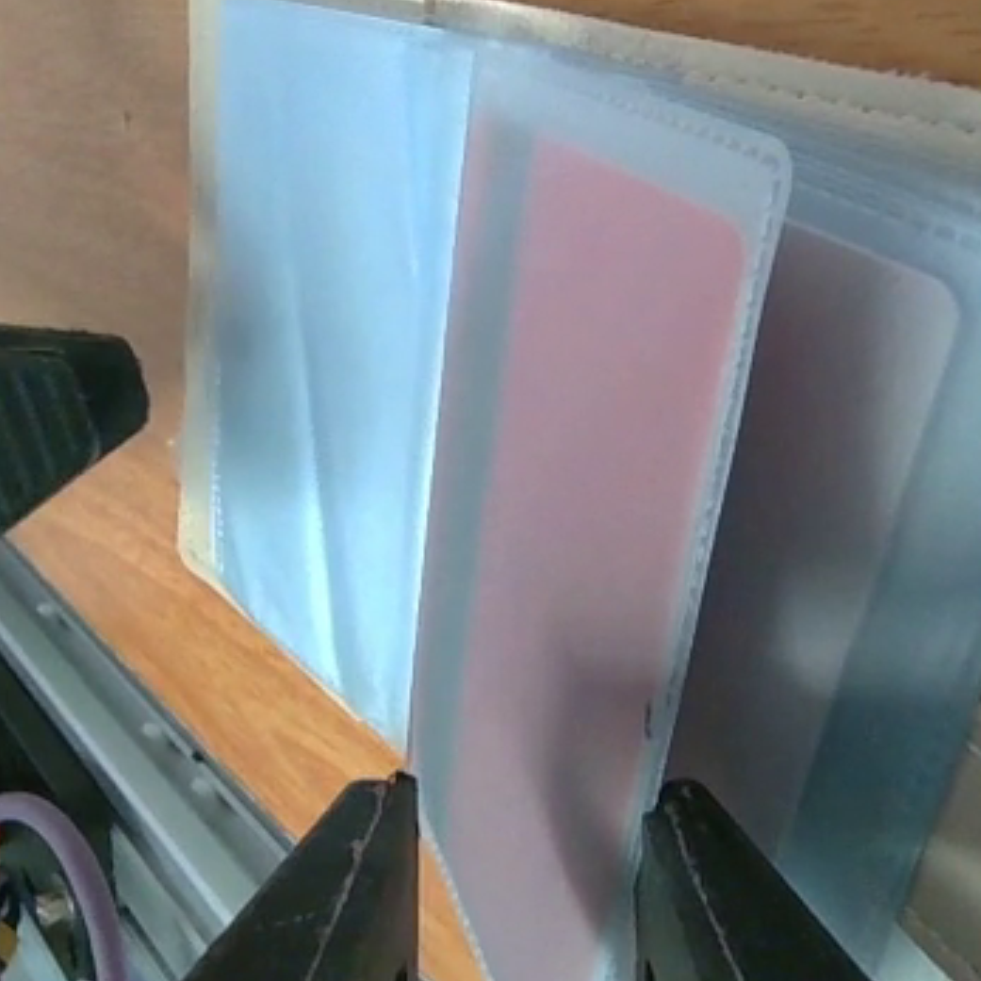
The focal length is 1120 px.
Quick one: in the hand's frame, is the dark red card at pixel (600, 422) up or down from the tool line, and how far?
Up 3.3 centimetres.

How far does the hand have to reach forward to get level with the dark red card at pixel (600, 422)?
Roughly 1.4 centimetres.

Exercise: find the lateral displacement from the fingertips to the dark red card at pixel (600, 422).
Right 0.6 centimetres.

